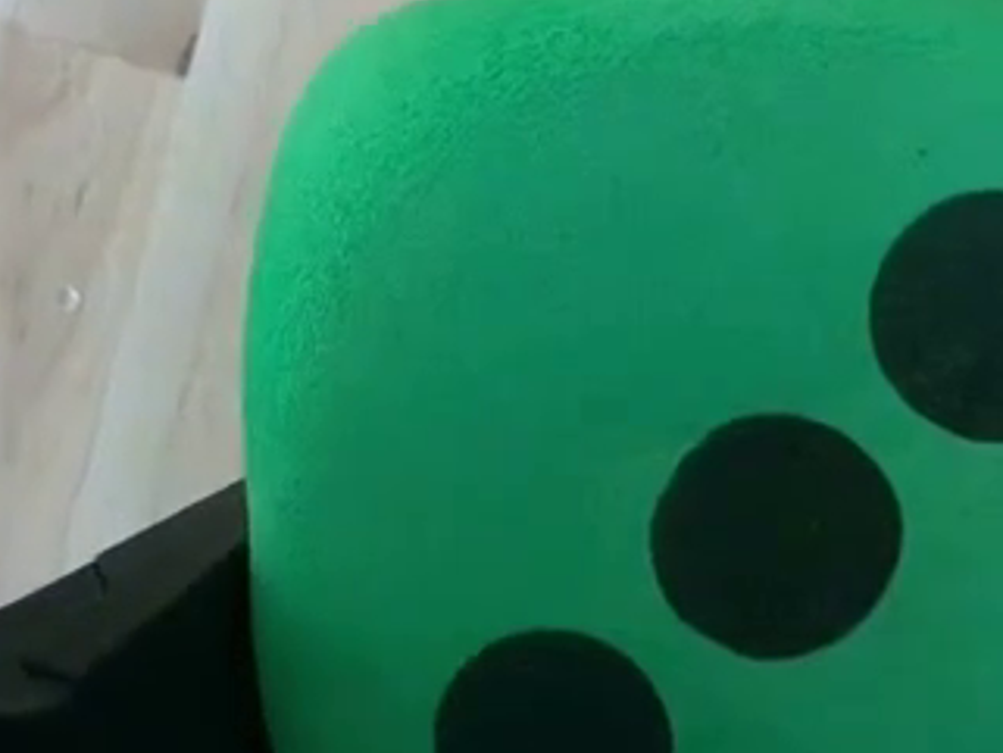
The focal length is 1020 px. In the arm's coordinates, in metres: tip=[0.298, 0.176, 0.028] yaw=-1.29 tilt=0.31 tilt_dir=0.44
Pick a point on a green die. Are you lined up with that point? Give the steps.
Green die: pixel (770, 401)
Where the gripper would land: (729, 472)
Offset right in the image ~ 0.002 m
Offset up in the image ~ 0.014 m
Image right, in the arm's axes = (cos(yaw), sin(yaw)) = (cos(-1.29), sin(-1.29)) = (0.277, -0.961)
Image up, in the arm's axes = (-sin(yaw), cos(yaw)) = (0.961, 0.277)
Move = offset right * image right + offset up * image up = 0.002 * (0.277, -0.961) + 0.014 * (0.961, 0.277) = (0.014, 0.002) m
New position = tip + move = (0.298, 0.176) + (0.014, 0.002) = (0.312, 0.178) m
Distance to move = sqrt(0.014**2 + 0.002**2) = 0.014 m
Lined up (within 0.02 m)? 0.014 < 0.02, so yes
